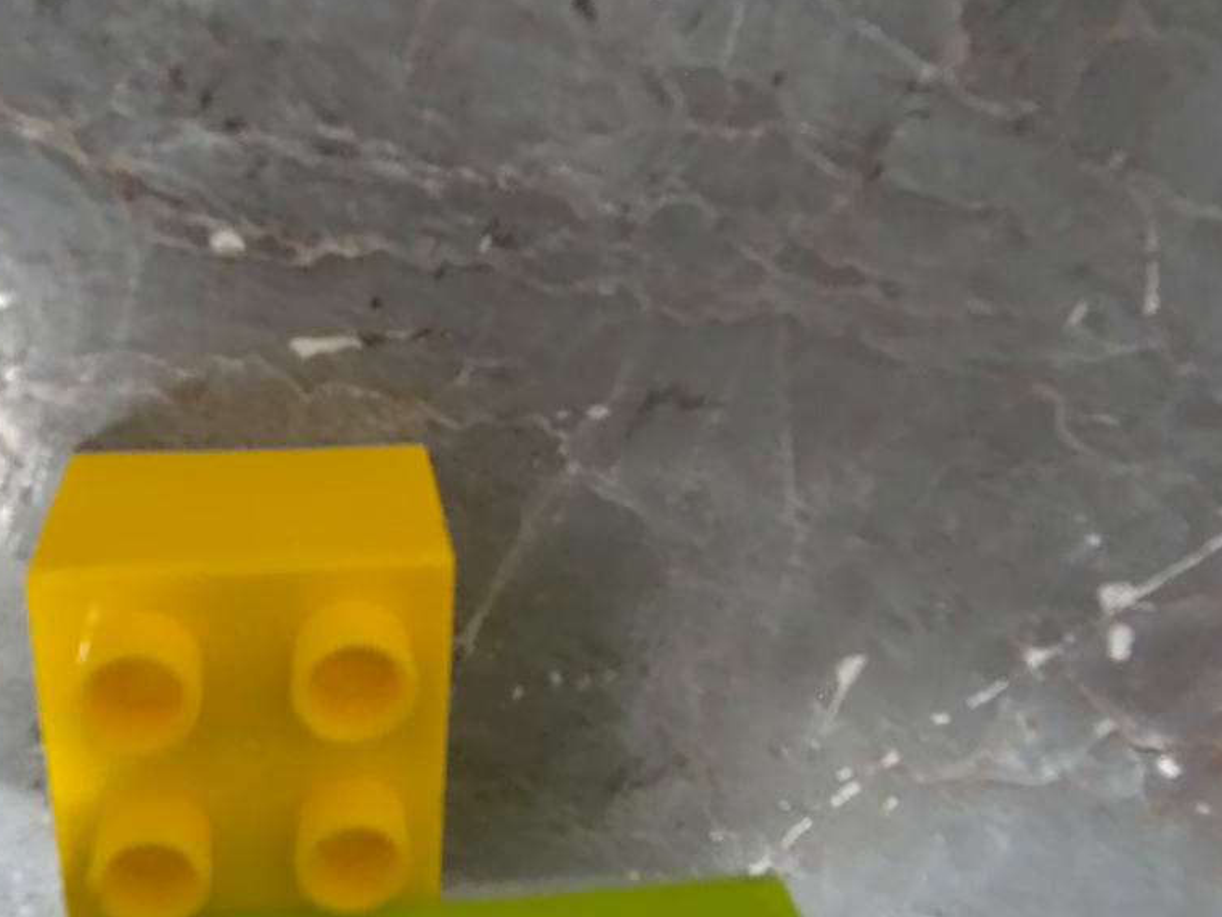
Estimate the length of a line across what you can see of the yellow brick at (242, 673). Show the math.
Real size ≈ 3.7 cm
Opposite edges: (238, 453), (248, 916)
Size in the image = sqrt((248 - 238)^2 + (916 - 453)^2) = 463 px
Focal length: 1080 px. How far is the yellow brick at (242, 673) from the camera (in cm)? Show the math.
Distance = focal length * real size / size in the image = 1080 * 3.7 / 463 = 8.6 cm
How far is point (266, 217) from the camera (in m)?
0.083
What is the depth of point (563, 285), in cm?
8.9
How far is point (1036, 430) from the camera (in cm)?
10.1
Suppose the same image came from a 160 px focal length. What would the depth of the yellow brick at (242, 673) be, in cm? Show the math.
Distance = focal length * real size / size in the image = 160 * 3.7 / 463 = 1.3 cm
